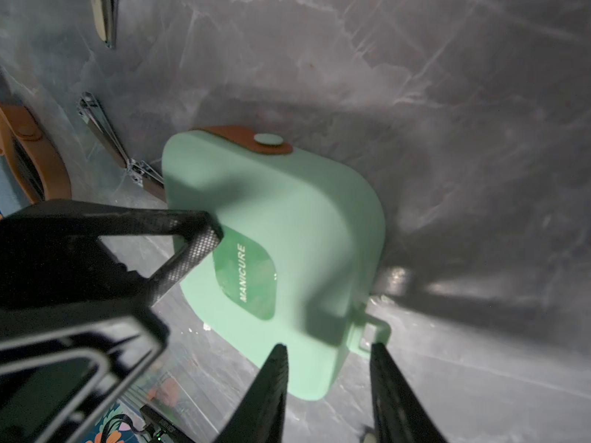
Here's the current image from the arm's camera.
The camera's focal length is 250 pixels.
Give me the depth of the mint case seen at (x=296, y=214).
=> Maybe 8.3 cm.
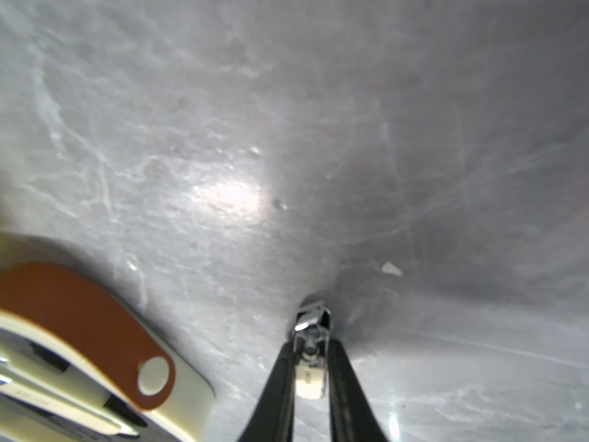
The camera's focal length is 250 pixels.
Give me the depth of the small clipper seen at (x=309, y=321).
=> Maybe 8.3 cm.
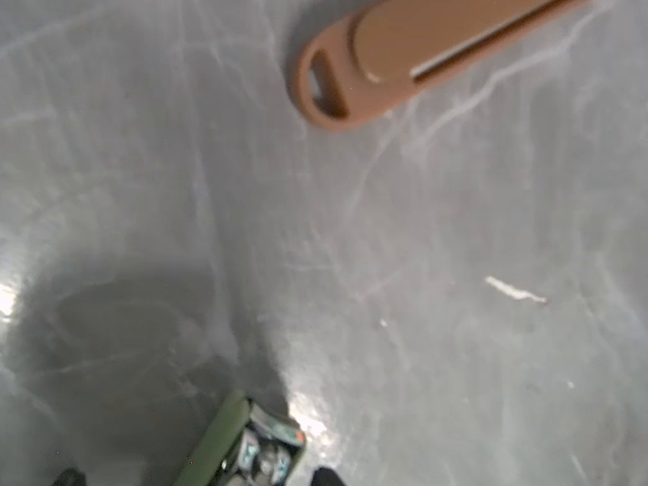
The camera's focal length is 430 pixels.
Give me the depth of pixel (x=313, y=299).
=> Maybe 10.0 cm.
